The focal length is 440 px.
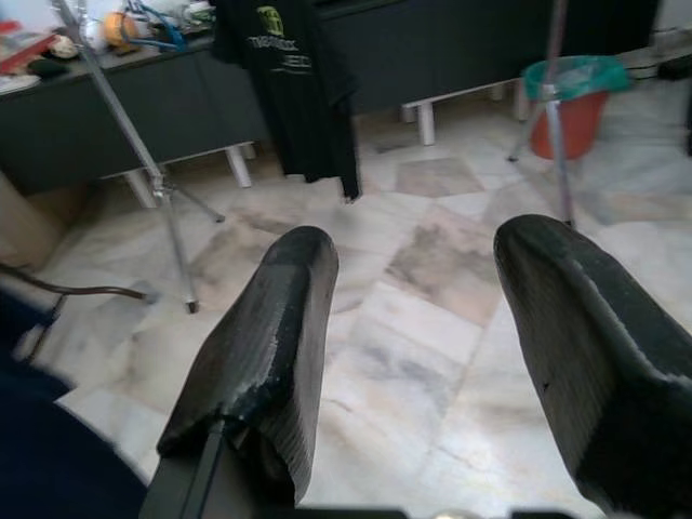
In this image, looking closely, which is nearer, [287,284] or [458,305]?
[287,284]

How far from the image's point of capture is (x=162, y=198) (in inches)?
44.48

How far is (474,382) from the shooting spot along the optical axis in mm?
872

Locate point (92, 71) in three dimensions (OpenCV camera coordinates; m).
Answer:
(-0.571, -0.406, 0.962)

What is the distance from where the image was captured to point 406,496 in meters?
0.740

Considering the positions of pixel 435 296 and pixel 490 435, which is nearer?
pixel 490 435

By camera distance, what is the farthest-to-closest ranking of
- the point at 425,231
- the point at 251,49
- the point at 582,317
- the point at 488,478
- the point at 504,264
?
the point at 425,231
the point at 251,49
the point at 488,478
the point at 504,264
the point at 582,317

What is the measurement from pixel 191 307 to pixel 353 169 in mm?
565

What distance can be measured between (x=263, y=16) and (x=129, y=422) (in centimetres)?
91.2

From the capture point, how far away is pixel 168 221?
3.759ft

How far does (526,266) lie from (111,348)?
1.241 m

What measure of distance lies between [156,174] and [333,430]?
30.56 inches

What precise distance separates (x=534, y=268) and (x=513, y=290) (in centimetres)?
1.4

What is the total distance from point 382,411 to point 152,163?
2.729 feet

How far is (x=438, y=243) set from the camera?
1.193 meters

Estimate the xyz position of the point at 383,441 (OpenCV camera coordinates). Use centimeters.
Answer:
(6.8, 35.6, 81.6)

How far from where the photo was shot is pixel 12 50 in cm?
125.8

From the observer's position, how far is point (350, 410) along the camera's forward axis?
0.874 metres

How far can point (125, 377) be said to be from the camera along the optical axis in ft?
3.379

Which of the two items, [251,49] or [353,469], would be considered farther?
[251,49]

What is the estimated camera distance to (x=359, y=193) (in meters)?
1.202

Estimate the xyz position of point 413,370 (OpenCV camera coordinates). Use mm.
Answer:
(140, 247, 915)

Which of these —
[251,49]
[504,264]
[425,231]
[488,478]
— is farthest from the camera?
[425,231]
